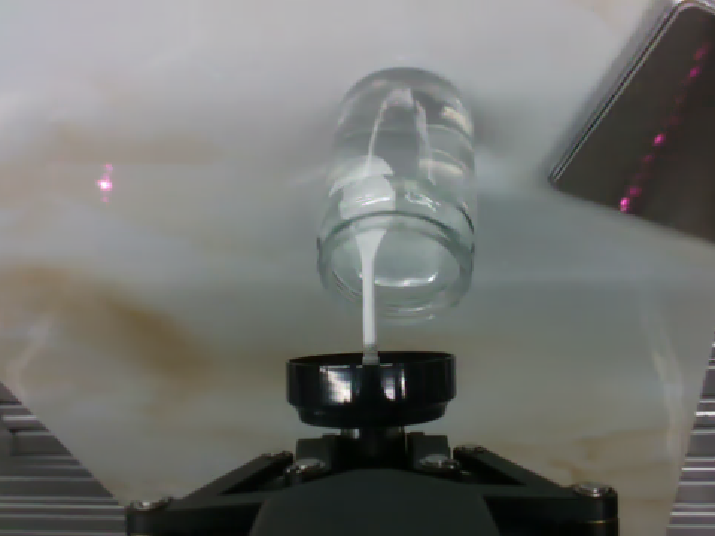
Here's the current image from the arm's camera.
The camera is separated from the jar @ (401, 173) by 24.4 centimeters.
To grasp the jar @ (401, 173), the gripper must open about 5.6 centimeters.
